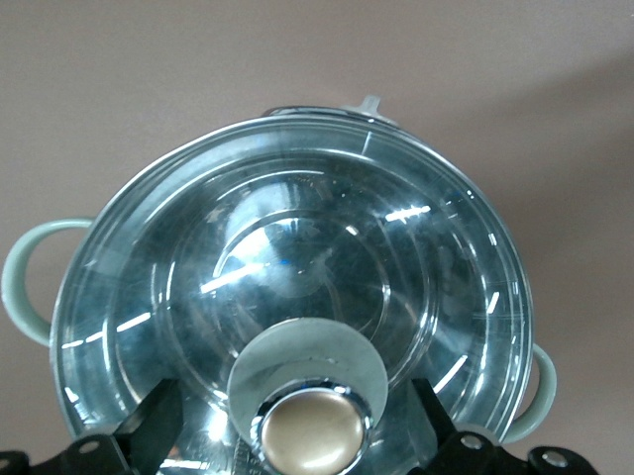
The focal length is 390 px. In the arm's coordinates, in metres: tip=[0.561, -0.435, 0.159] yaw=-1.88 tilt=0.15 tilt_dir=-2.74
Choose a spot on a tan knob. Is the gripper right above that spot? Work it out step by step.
Tan knob: pixel (311, 435)
Where the gripper would land: (296, 386)
Gap right in the picture ≈ 0.004 m
Gap up in the picture ≈ -0.003 m
Picture right, in the arm's axes = (cos(yaw), sin(yaw)) = (cos(-1.88), sin(-1.88)) = (-0.304, -0.953)
Picture up, in the arm's axes = (-sin(yaw), cos(yaw)) = (0.953, -0.304)
Move = gap right × picture right + gap up × picture up = 0.004 × (-0.304, -0.953) + (-0.003) × (0.953, -0.304) = (-0.004, -0.003) m
Goal = tip + move = (0.561, -0.435) + (-0.004, -0.003) = (0.557, -0.438) m
Distance to move = √((-0.004)² + (-0.003)²) = 0.005 m
Lined up (within 0.02 m)? 0.005 < 0.02, so yes
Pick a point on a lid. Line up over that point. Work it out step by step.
Lid: pixel (293, 213)
Where the gripper would land: (296, 386)
Gap right in the picture ≈ 0.003 m
Gap up in the picture ≈ 0.062 m
Picture right, in the arm's axes = (cos(yaw), sin(yaw)) = (cos(-1.88), sin(-1.88)) = (-0.304, -0.953)
Picture up, in the arm's axes = (-sin(yaw), cos(yaw)) = (0.953, -0.304)
Move = gap right × picture right + gap up × picture up = 0.003 × (-0.304, -0.953) + 0.062 × (0.953, -0.304) = (0.058, -0.022) m
Goal = tip + move = (0.561, -0.435) + (0.058, -0.022) = (0.619, -0.457) m
Distance to move = √(0.058² + (-0.022)²) = 0.062 m
Lined up before moving (within 0.02 m)? 0.062 ≥ 0.02, so no
